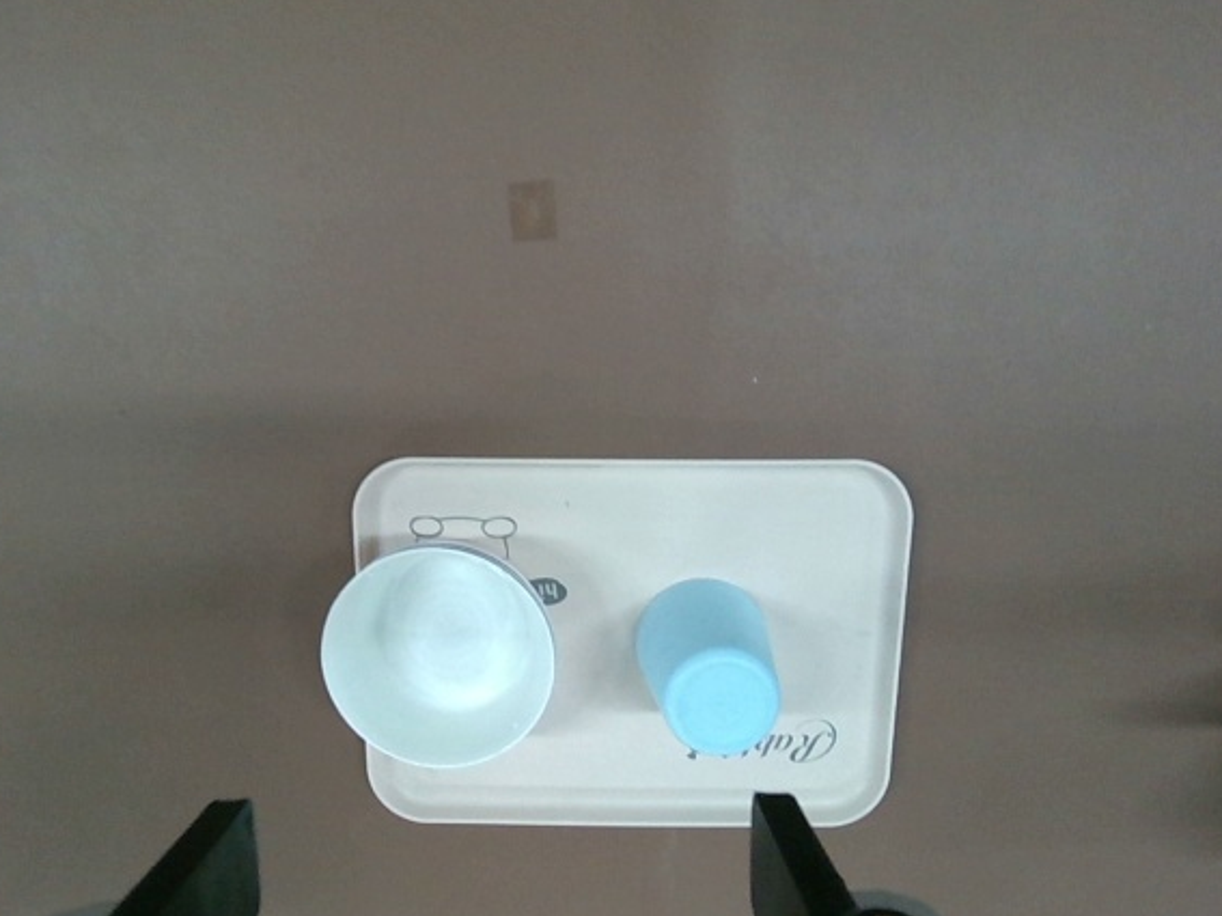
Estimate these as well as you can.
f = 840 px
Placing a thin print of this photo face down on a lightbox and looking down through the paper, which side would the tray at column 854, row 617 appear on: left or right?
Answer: Left.
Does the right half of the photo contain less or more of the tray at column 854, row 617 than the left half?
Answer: More.
